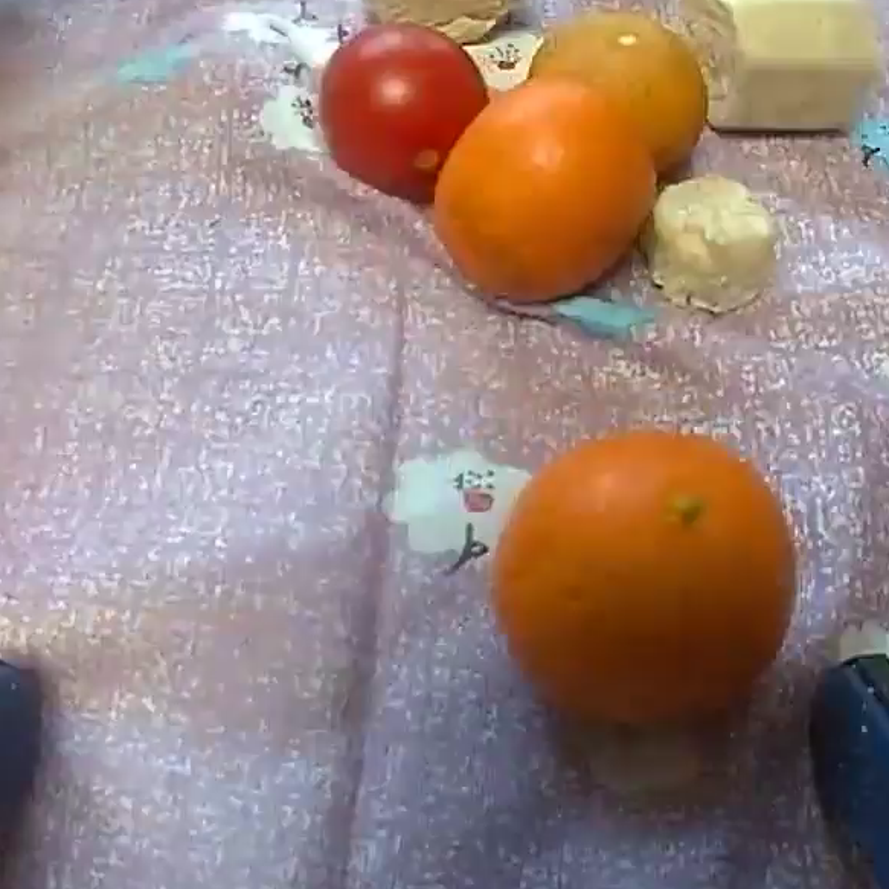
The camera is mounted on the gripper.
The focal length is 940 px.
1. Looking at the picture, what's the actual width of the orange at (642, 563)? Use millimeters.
34 millimeters
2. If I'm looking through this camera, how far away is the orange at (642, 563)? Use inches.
4 inches
